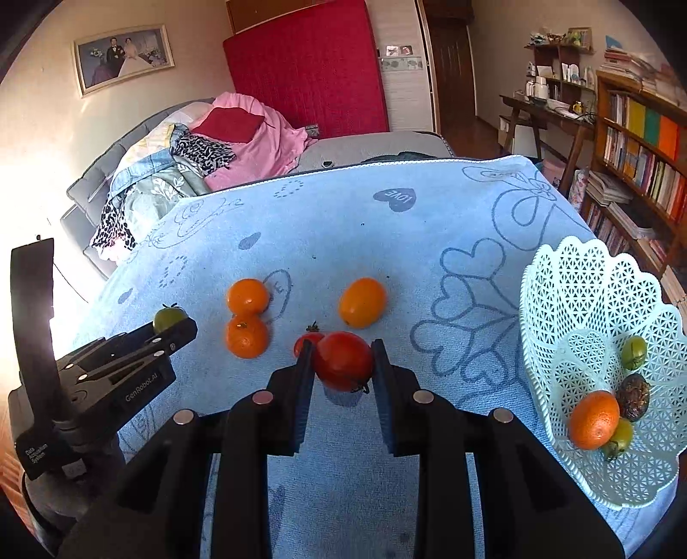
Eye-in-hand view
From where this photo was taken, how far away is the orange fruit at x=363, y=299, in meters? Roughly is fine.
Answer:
about 0.20 meters
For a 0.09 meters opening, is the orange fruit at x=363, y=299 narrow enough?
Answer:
yes
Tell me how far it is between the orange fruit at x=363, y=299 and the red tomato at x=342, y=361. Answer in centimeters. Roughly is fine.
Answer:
about 10 centimeters
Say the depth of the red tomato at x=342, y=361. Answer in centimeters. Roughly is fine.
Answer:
about 11 centimeters
